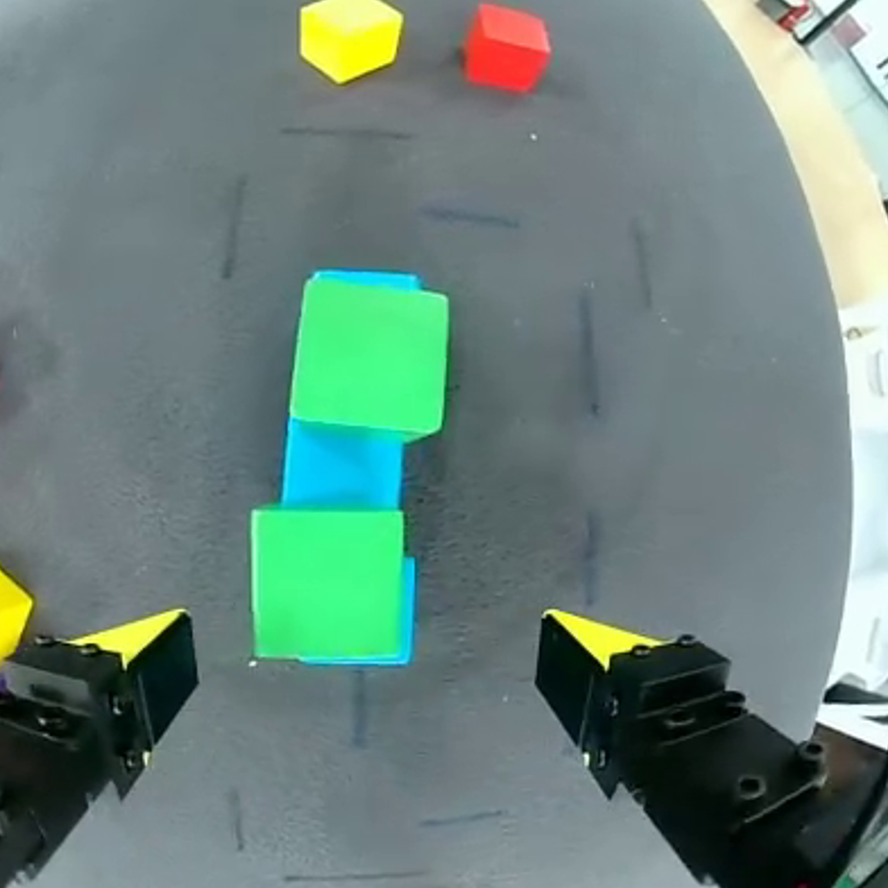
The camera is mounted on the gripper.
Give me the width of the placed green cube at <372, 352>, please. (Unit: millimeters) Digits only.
29
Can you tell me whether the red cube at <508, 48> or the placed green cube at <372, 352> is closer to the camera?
placed green cube
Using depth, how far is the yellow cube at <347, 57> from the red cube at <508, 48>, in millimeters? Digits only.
68
